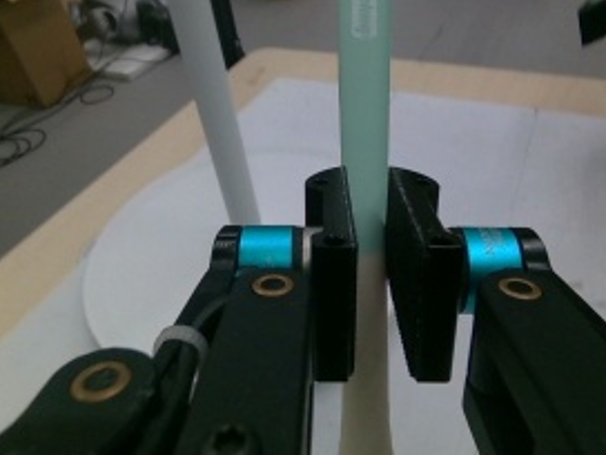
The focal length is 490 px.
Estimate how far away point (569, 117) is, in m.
0.395
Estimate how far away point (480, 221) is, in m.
0.313
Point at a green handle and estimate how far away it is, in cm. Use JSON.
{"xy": [362, 88], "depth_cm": 11.0}
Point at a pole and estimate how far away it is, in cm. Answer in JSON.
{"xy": [203, 88], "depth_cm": 23.4}
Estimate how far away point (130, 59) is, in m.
2.100
